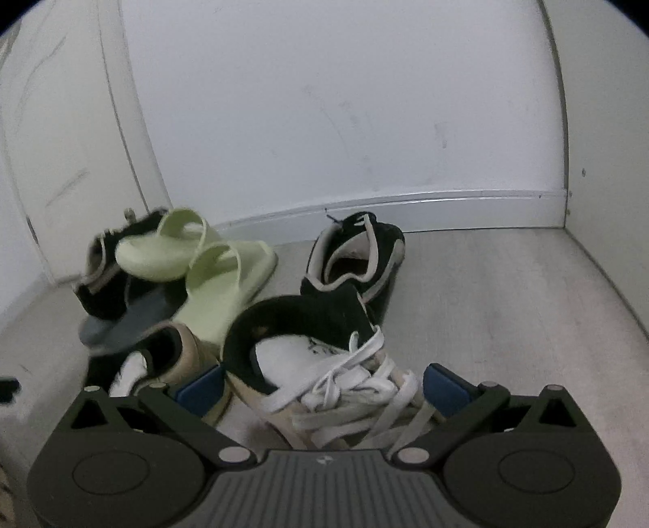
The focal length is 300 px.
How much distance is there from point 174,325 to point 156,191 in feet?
1.509

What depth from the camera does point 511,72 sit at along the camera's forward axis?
0.297 m

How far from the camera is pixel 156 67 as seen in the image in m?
0.386

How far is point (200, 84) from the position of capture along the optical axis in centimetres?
40.3

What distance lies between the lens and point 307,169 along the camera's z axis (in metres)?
0.464

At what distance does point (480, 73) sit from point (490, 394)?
45.7 cm

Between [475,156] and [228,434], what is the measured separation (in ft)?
1.570

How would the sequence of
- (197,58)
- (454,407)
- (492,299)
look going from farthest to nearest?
1. (197,58)
2. (492,299)
3. (454,407)

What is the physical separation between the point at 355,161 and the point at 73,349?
0.603 m

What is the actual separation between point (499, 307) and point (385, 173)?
0.891 ft

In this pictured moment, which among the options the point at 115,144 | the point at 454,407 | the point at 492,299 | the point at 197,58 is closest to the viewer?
the point at 454,407

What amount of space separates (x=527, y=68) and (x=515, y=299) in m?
0.355

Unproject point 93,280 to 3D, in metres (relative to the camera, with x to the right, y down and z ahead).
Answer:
(-0.354, -0.019, 0.355)

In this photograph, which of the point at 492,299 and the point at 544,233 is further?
the point at 544,233

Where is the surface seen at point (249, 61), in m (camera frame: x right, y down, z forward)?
(-0.128, -0.374, 0.372)

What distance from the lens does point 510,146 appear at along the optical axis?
0.364m

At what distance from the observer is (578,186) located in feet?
1.050

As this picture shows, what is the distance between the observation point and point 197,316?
337 millimetres

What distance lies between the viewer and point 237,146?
46.2 centimetres

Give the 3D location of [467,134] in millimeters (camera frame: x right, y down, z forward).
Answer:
(209, -237, 375)

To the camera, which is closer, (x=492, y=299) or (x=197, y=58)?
(x=492, y=299)

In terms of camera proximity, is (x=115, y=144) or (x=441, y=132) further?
(x=115, y=144)

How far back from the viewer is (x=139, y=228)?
0.439m
